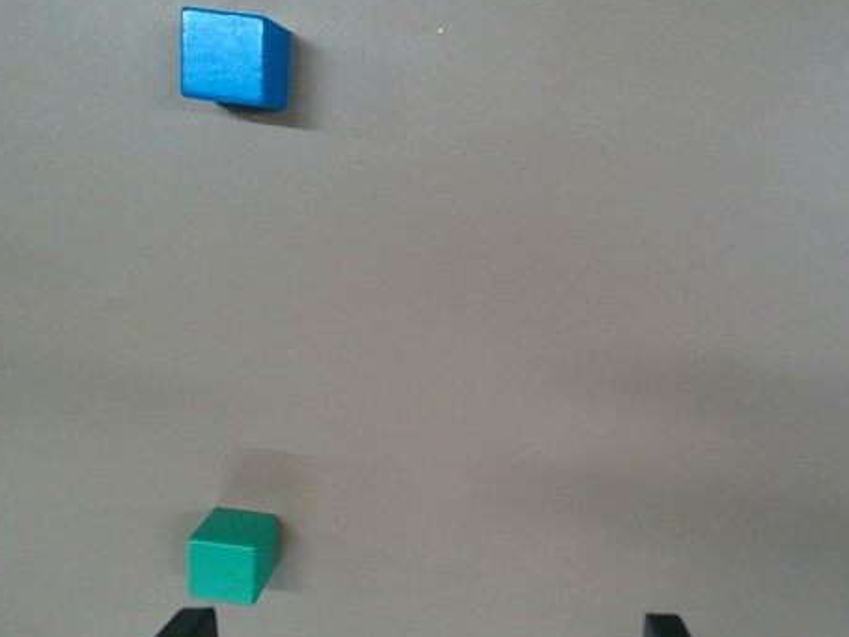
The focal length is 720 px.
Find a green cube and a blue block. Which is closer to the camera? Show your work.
Green cube: at (234, 557), depth ≈ 50.8 cm
Blue block: at (234, 58), depth ≈ 41.7 cm
Compare the depths: 41.7 < 50.8
Closer to the camera: blue block
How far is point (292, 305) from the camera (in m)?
0.51
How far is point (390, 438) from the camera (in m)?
0.53
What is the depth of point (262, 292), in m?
0.50
